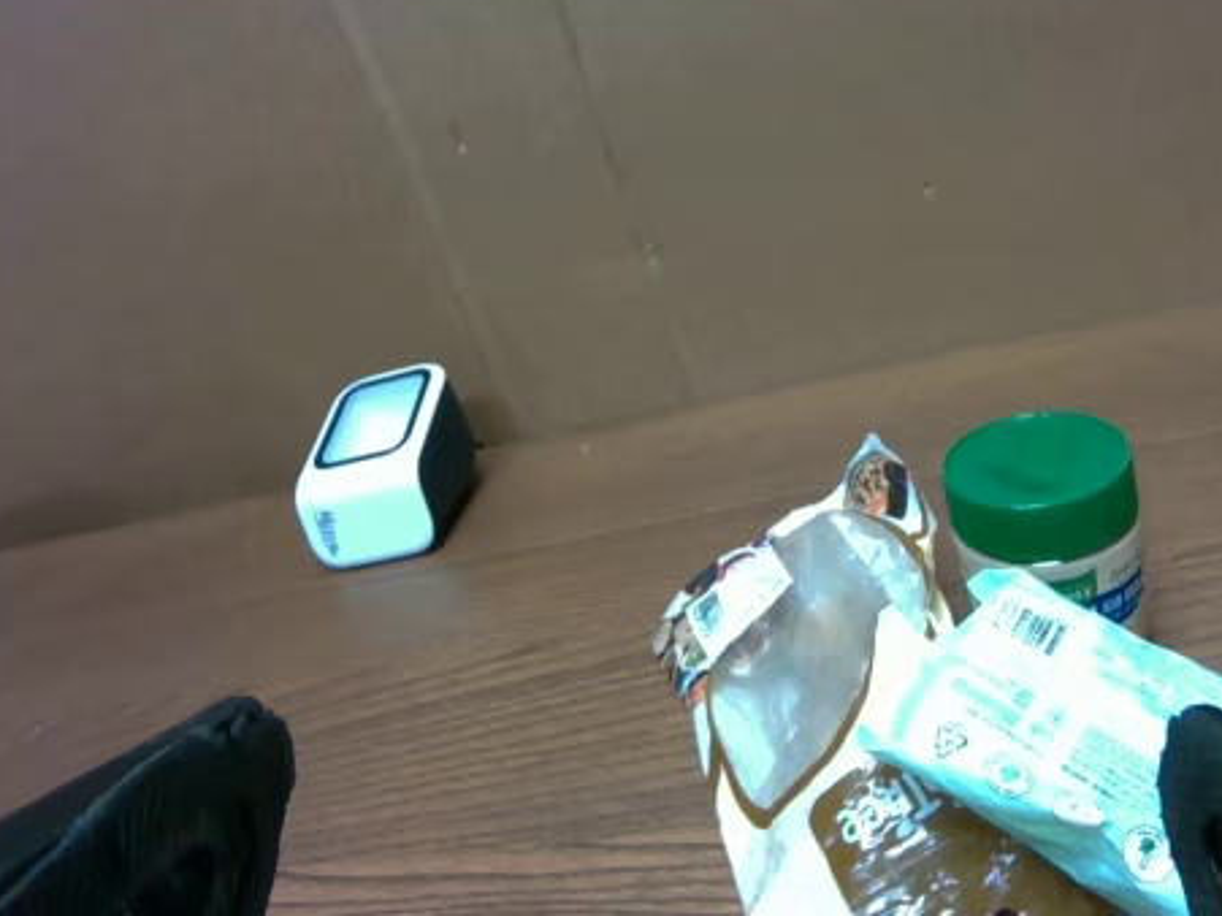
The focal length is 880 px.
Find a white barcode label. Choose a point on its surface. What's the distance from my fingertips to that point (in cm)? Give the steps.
Where the fingertips would meet: pixel (741, 747), depth: about 9.5 cm
White barcode label: pixel (1036, 630), depth: about 26.5 cm
Ahead = object depth - fingertip depth = 26.5 - 9.5 = 17.0 cm
Right of the fingertips: about 8.9 cm
Down from the fingertips: about 2.7 cm
Distance = sqrt(ahead^2 + right^2 + down^2) = sqrt(17.0^2 + 8.9^2 + 2.7^2) = 19.4 cm
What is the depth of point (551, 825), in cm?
33.9
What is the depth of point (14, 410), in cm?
78.3
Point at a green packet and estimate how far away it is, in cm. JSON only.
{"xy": [1036, 708], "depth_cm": 24.6}
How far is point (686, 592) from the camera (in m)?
0.413
